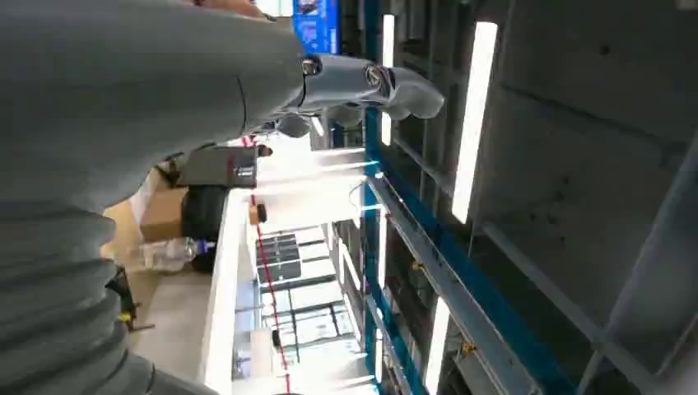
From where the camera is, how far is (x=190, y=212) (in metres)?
1.195
